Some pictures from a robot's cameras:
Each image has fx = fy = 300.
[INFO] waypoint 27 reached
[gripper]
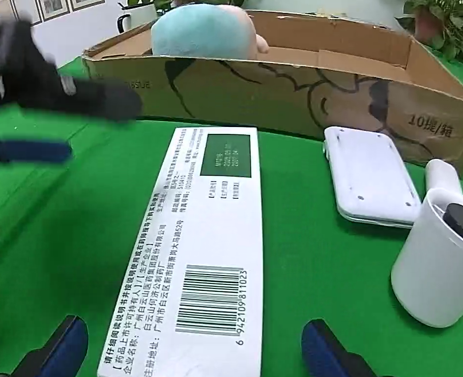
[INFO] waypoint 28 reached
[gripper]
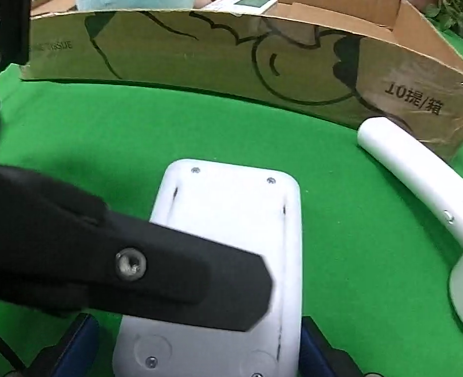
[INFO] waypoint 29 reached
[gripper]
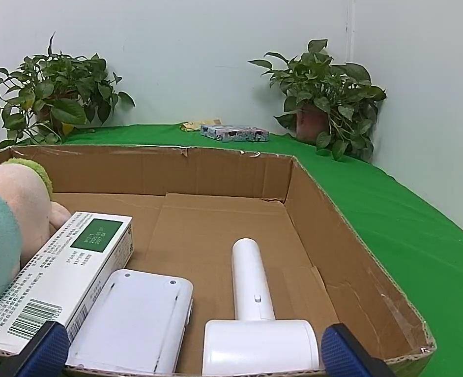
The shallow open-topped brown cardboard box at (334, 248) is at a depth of 28 centimetres.
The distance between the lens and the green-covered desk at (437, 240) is 45 centimetres.
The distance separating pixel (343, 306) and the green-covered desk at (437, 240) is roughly 35 centimetres.
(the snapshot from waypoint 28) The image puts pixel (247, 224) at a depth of 13 centimetres.
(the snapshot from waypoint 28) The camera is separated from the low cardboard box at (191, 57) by 23 centimetres.
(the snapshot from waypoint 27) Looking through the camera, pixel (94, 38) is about 155 centimetres away.
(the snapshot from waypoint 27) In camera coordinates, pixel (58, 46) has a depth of 164 centimetres.
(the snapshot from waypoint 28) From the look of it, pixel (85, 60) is 25 centimetres from the camera.
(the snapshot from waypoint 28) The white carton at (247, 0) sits 32 centimetres from the camera.
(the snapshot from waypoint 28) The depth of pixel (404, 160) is 18 centimetres.
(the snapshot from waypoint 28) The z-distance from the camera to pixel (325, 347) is 9 centimetres.
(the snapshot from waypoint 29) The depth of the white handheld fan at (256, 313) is 19 centimetres.
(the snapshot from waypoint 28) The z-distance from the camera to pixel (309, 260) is 16 centimetres.
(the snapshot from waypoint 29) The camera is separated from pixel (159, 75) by 117 centimetres.
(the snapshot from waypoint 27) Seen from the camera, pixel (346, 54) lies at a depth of 54 centimetres.
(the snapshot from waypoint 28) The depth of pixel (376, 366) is 12 centimetres.
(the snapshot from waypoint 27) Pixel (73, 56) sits 167 centimetres from the camera.
